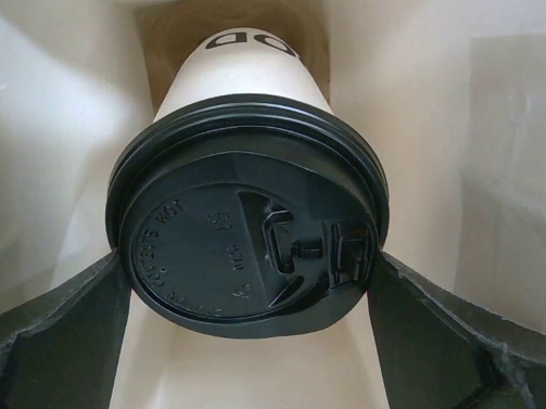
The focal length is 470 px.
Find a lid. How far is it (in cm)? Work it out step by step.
Pixel: (248, 206)
Edges: (108, 215), (386, 215)
Size in the image = 386 - 108 = 278 px
True size ≈ 8.2 cm
Depth = focal length · true size / size in the image = 470 · 8.2 / 278 = 13.9 cm
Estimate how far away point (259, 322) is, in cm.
14.9
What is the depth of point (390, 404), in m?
0.12
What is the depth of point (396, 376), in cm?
11.7
